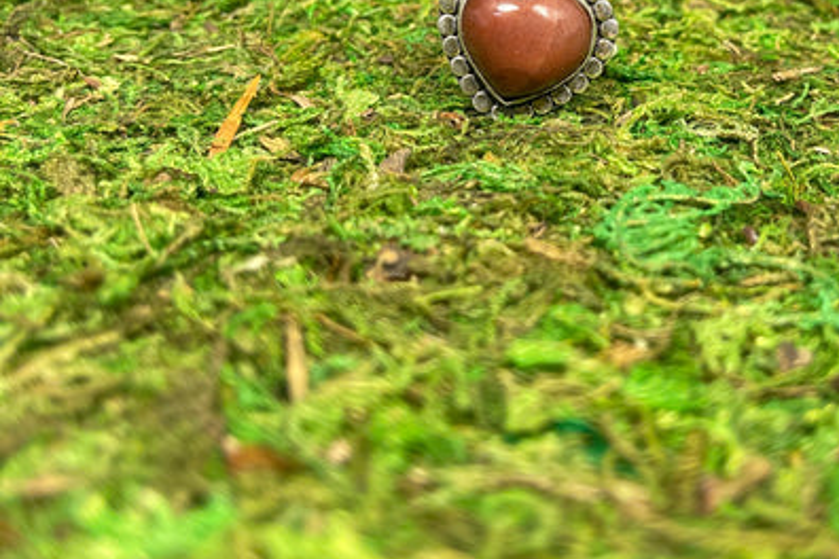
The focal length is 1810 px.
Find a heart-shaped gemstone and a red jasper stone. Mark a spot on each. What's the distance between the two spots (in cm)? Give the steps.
Heart-shaped gemstone: pixel (524, 32), depth ≈ 18.7 cm
Red jasper stone: pixel (524, 37), depth ≈ 18.8 cm
Offset across the image ≈ 0.0 cm
Depth offset = 18.8 - 18.7 = 0.1 cm
Distance = sqrt(offset across the image^2 + depth offset^2) = sqrt(0.0^2 + 0.1^2) = 0.1 cm
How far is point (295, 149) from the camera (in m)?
0.188
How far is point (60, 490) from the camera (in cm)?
15.0
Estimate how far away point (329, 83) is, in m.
0.199
